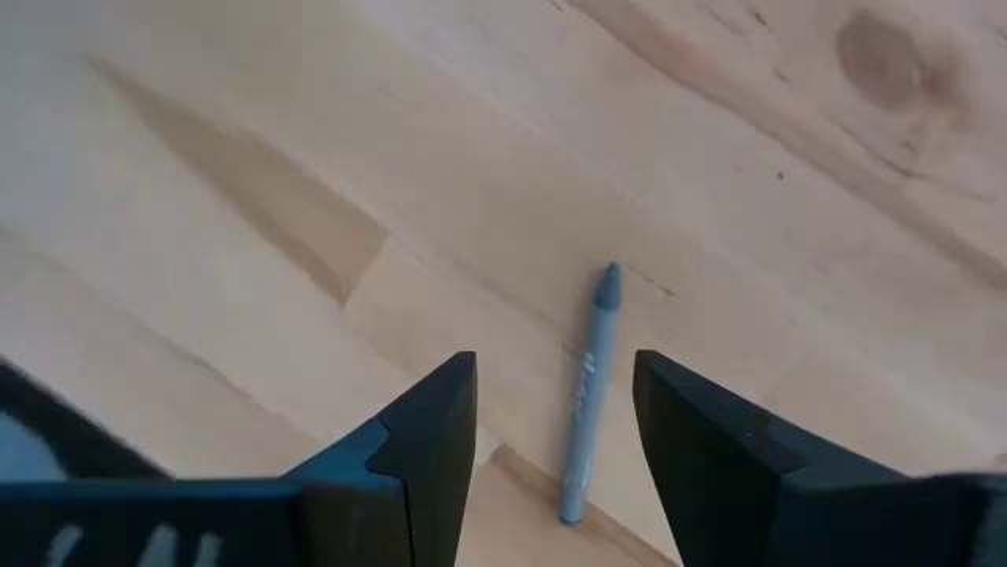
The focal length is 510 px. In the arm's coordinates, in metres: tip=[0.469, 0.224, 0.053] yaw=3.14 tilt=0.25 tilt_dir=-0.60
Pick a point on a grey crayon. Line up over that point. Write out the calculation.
Grey crayon: pixel (595, 369)
Going straight down, the gripper lands at: (583, 307)
Offset right in the picture ≈ 0.004 m
Offset up in the picture ≈ -0.020 m
Picture right, in the arm's axes = (cos(yaw), sin(yaw)) = (cos(3.14), sin(3.14)) = (-1.000, 0.002)
Picture up, in the arm's axes = (-sin(yaw), cos(yaw)) = (-0.002, -1.000)
Move = offset right × picture right + offset up × picture up = 0.004 × (-1.000, 0.002) + (-0.020) × (-0.002, -1.000) = (-0.004, 0.020) m
New position = tip + move = (0.469, 0.224) + (-0.004, 0.020) = (0.465, 0.244) m
Distance to move = √((-0.004)² + 0.020²) = 0.02040 m
Lined up before the move (within 0.02 m)? 0.02040 ≥ 0.02, so no
